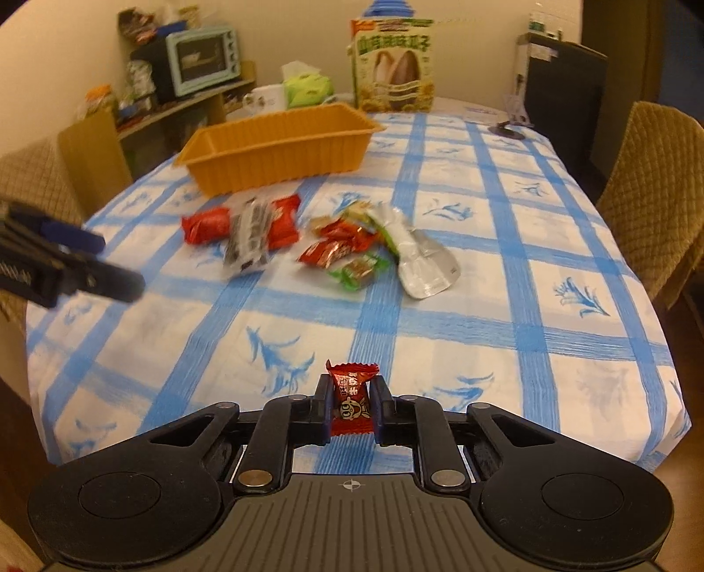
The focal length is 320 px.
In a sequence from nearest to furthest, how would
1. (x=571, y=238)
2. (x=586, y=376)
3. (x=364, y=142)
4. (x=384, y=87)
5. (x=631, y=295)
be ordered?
(x=586, y=376), (x=631, y=295), (x=571, y=238), (x=364, y=142), (x=384, y=87)

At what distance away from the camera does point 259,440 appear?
6.9cm

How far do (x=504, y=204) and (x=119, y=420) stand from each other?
441 mm

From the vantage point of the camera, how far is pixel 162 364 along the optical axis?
21.3cm

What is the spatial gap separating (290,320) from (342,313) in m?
0.039

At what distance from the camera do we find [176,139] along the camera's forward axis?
4.239 ft

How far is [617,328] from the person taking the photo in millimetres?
216

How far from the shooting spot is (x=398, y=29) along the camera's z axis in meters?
0.538

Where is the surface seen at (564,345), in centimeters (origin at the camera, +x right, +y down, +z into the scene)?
(16.2, 3.1, 21.1)

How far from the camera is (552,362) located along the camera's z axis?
201mm

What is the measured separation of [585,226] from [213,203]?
0.475 meters

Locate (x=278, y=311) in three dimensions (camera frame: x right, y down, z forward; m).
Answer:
(-0.056, 0.005, 0.248)

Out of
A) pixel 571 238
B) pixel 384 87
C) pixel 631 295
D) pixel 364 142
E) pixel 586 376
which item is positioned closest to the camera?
pixel 586 376

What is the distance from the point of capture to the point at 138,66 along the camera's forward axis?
0.864 meters

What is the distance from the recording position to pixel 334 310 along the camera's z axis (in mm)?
246

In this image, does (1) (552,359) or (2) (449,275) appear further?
(2) (449,275)

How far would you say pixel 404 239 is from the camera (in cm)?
27.0

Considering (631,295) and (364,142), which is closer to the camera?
(631,295)

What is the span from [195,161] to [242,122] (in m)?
0.207

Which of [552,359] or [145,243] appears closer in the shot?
[552,359]

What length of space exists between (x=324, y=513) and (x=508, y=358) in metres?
0.195

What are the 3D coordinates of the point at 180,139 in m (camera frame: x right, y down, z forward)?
(-0.817, -0.786, 1.274)

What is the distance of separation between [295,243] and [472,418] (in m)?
0.258
